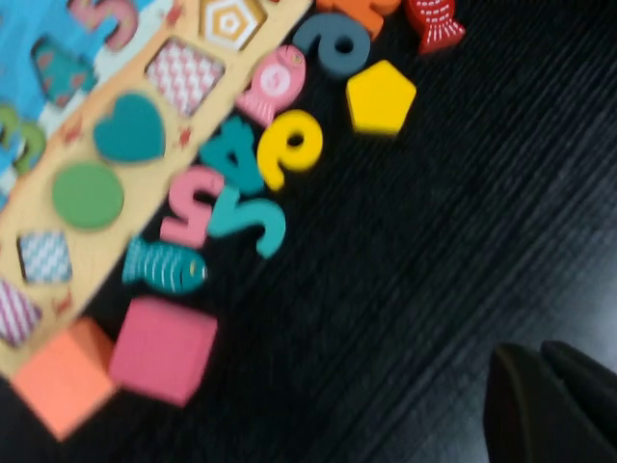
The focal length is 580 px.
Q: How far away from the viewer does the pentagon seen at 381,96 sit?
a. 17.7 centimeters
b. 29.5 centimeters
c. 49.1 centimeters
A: b
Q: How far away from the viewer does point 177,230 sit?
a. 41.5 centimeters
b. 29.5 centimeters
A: b
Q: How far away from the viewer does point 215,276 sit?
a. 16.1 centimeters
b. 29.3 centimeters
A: b
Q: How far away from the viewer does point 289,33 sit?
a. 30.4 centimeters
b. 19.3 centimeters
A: a
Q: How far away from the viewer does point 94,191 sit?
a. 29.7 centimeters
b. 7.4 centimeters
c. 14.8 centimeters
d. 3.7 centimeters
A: a
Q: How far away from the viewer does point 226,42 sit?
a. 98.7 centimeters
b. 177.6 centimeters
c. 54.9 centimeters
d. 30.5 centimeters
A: d
